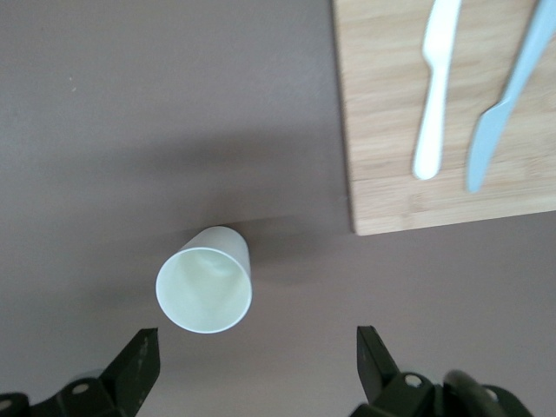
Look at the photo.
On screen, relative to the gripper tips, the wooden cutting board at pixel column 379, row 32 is higher.
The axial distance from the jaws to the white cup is 15 cm.
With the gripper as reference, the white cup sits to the left.
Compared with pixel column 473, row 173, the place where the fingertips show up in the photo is lower.
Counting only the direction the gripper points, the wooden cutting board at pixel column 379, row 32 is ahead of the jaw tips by 14 cm.
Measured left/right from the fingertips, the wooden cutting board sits 9 cm right.
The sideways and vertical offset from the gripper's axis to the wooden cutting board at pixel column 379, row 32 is 9 cm right and 19 cm up.
